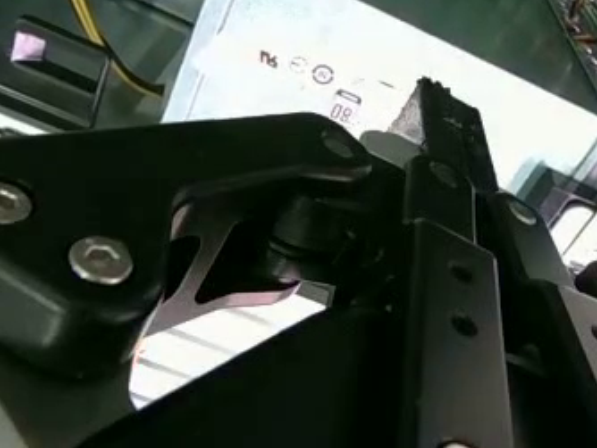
[request] Tell me how far into the scene the point at (6, 443) sits, measured from the camera. Use centimetres.
[reply] 7.4
[request] How far away from the viewer does the point at (151, 82) sit? Use centimetres.
[reply] 31.1
[request] What is the distance between the point at (347, 40) and the point at (151, 82), measured point to point? Use centimetres.
[reply] 12.8
